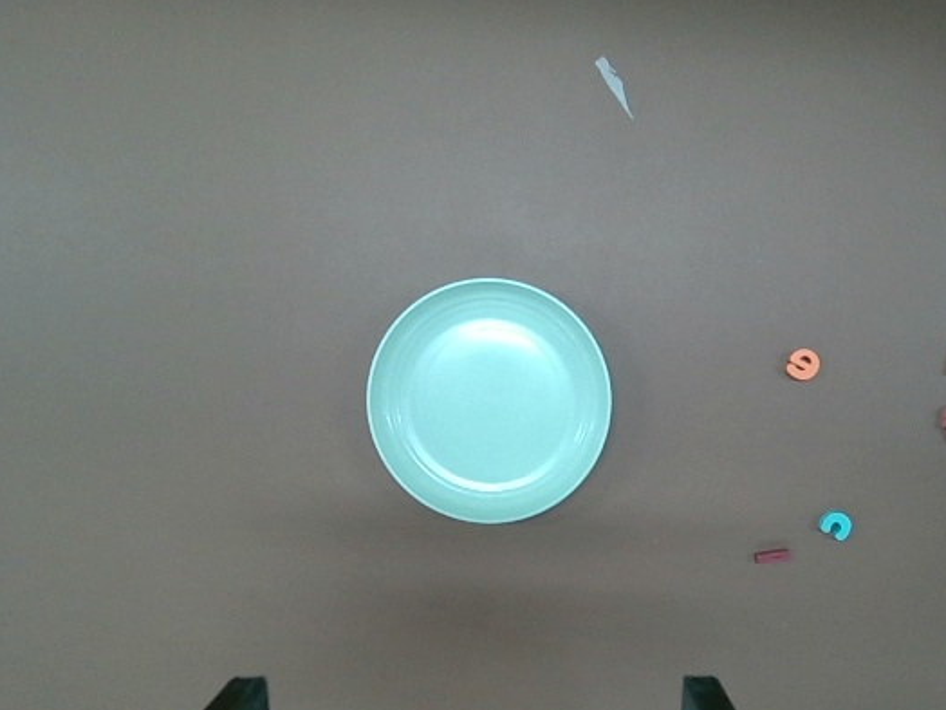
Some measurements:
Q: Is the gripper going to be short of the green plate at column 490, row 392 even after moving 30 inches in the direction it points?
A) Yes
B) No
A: B
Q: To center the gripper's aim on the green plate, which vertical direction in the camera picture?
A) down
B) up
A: B
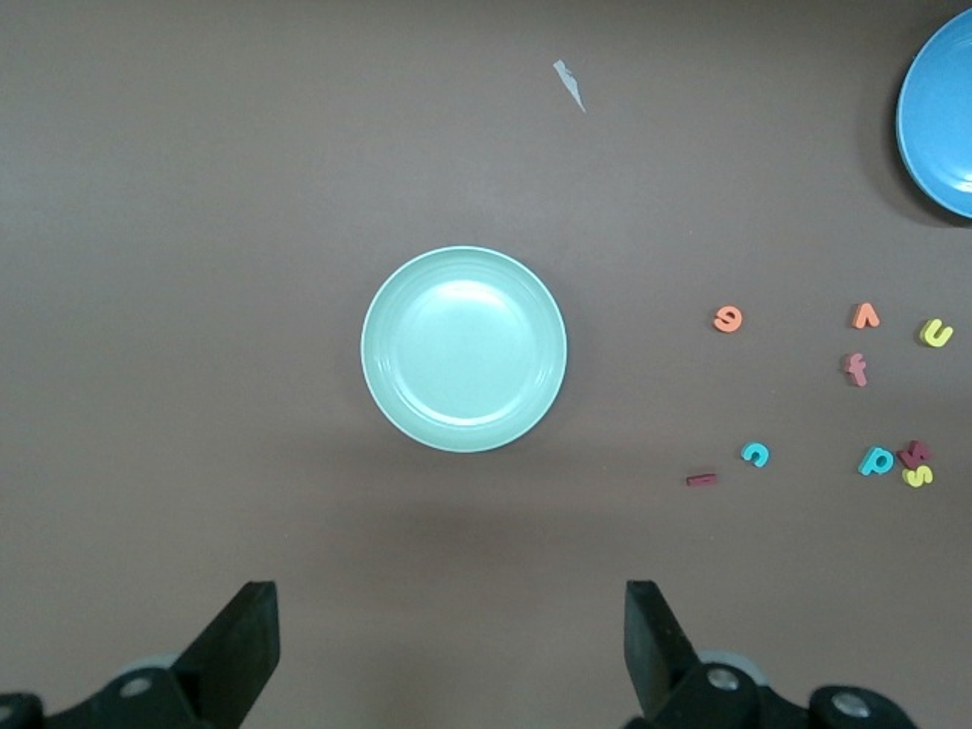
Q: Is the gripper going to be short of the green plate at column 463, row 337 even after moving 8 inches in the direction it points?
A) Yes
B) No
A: A
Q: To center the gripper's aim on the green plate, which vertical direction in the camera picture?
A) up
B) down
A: A
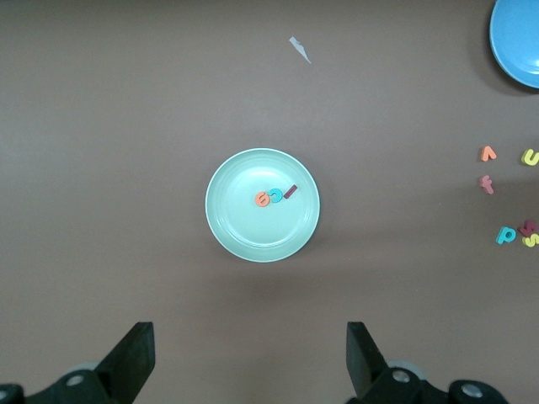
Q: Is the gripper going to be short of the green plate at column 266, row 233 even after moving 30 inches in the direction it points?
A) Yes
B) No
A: B
